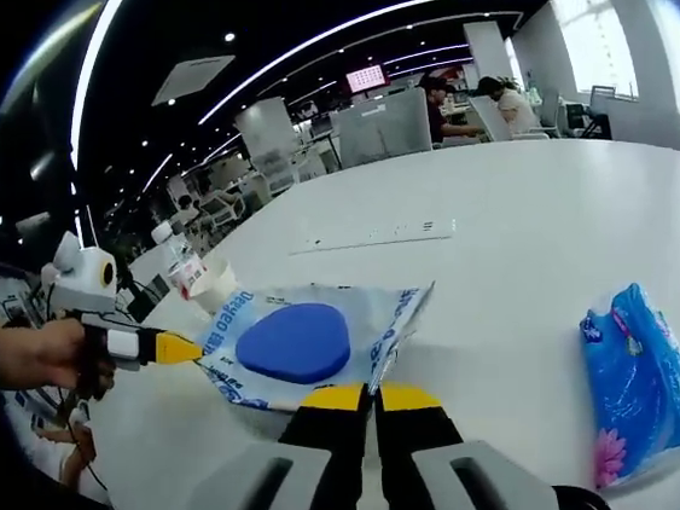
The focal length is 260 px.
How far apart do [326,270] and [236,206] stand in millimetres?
3779

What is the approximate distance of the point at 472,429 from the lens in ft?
0.407

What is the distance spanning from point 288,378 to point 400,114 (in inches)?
40.57

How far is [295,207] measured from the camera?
789mm

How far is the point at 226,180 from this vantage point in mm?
5154

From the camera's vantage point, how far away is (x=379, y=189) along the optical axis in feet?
2.030

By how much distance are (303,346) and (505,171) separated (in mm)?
545

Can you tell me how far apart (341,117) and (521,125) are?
164.3 cm

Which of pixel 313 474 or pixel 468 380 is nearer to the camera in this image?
pixel 313 474

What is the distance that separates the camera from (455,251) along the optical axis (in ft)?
0.964

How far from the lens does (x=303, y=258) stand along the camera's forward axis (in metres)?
0.444

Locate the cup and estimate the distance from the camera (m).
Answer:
(214, 289), 0.286 m

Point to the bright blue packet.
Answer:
[638, 384]

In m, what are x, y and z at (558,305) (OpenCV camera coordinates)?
(0.197, 0.043, 0.165)

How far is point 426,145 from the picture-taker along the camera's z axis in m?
0.873

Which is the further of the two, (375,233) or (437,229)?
(375,233)

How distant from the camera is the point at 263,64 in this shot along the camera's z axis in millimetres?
3538

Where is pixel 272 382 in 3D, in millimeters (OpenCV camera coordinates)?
(-49, 88, 158)

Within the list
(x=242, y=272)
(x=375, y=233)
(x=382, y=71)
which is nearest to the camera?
(x=375, y=233)
